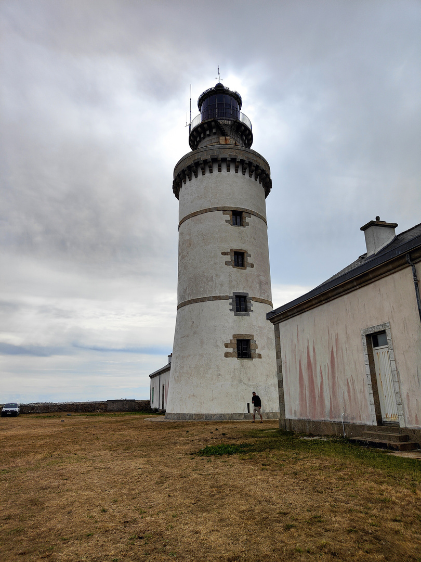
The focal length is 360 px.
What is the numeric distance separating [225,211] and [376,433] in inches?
590

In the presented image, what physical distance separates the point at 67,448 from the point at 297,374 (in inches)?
279

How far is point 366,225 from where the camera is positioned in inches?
443

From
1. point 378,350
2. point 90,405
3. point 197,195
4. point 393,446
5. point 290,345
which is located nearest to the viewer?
point 393,446

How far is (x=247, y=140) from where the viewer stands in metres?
25.8

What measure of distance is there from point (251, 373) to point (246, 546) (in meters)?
15.3

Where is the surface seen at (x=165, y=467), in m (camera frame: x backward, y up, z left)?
(-7.08, -3.64, 0.88)

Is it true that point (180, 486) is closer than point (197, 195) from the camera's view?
Yes

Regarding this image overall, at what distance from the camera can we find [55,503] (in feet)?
16.7

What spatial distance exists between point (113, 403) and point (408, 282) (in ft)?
117

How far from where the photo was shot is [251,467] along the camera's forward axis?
658 cm

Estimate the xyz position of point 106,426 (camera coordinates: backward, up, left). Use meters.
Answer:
(-17.11, -6.86, 4.92)

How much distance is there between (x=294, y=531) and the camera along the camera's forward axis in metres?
3.67

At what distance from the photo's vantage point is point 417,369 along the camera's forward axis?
7.34m

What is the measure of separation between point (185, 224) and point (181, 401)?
401 inches

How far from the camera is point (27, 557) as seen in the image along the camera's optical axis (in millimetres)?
3492

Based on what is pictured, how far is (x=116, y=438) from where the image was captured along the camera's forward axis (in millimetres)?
12039

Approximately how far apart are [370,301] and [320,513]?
5749mm

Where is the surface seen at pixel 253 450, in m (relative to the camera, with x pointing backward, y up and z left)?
(-8.23, -3.85, -0.98)

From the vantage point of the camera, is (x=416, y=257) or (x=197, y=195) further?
(x=197, y=195)

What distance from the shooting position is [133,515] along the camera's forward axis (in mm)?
4445

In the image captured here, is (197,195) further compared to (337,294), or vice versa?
(197,195)

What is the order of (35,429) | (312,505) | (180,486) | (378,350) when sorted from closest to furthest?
(312,505) < (180,486) < (378,350) < (35,429)
